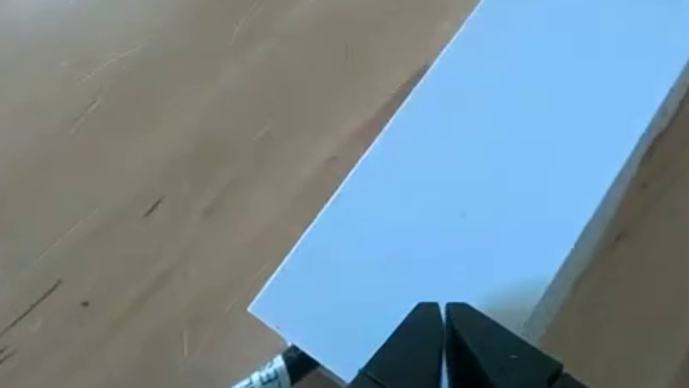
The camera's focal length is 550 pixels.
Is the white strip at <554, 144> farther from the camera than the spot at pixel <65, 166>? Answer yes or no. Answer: no
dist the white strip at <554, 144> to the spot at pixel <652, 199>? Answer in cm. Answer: approximately 8.4 cm
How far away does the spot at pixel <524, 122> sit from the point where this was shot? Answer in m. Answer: approximately 0.134 m
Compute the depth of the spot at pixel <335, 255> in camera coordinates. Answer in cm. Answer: approximately 12.9 cm
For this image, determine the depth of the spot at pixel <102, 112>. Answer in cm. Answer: approximately 19.7 cm
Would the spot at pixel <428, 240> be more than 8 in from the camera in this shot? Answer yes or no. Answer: no
